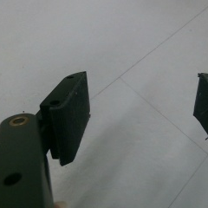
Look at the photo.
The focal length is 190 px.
[request] Determine the distance from the surface at (77, 154) to the surface at (194, 126). Use a full sentence.
[reply] A straight line from the surface at (77, 154) to the surface at (194, 126) would be 3.5 inches long.
[request] distance camera the surface at (16, 168)
Use a full sentence.
[reply] The estimated depth of the surface at (16, 168) from the camera is 2.3 inches.
[request] What is the depth value of the surface at (77, 104)? Use a full sentence.
[reply] The estimated depth of the surface at (77, 104) from the camera is 3.8 inches.
[request] If I'm looking through this camera, how far away is the surface at (99, 133)? Use a full sentence.
[reply] The surface at (99, 133) appears at a camera distance of 5.5 inches.
[request] what depth is the surface at (131, 162) at
Use a full sentence.
[reply] The surface at (131, 162) has a depth from the camera of 5.1 inches.
[request] Estimate depth: the surface at (77, 154). Use a full sentence.
[reply] The photo places the surface at (77, 154) at a depth of 5.3 inches.
